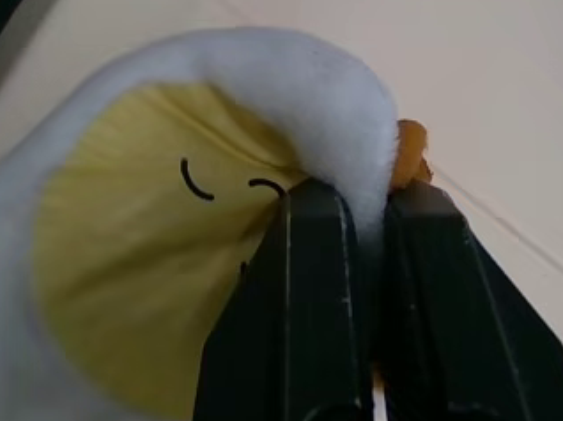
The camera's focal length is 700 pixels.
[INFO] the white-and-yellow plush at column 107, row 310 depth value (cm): 10.5
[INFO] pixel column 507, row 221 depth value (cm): 22.5
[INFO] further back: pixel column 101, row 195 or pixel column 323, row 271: pixel column 101, row 195
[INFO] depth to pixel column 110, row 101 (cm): 10.9
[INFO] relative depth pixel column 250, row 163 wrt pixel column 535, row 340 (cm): 3.6
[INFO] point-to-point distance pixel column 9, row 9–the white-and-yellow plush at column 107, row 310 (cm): 6.5
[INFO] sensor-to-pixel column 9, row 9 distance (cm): 13.0
